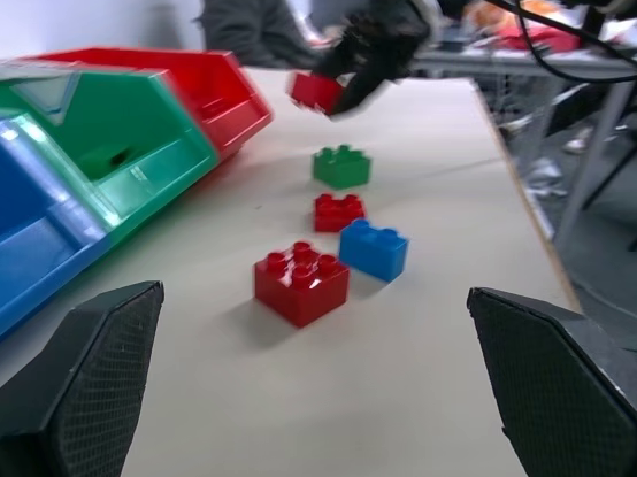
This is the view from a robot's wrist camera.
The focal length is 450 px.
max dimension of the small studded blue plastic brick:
3.6 centimeters
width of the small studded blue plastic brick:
2.4 centimeters
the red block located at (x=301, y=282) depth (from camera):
19.7 centimeters
